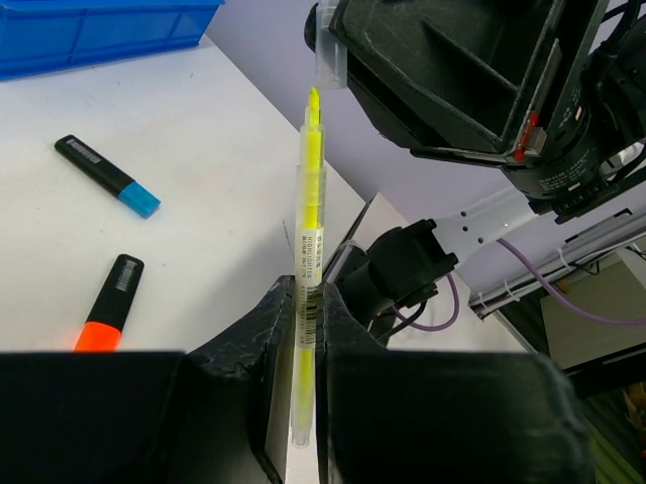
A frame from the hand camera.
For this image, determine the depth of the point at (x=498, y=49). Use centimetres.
15.3 cm
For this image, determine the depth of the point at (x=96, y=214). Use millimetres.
366 mm
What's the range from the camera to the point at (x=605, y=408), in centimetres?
353.8 cm
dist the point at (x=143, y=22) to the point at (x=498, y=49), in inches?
18.8 in
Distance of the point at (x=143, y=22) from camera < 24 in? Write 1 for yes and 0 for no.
1
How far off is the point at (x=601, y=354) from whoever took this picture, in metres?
2.989 m
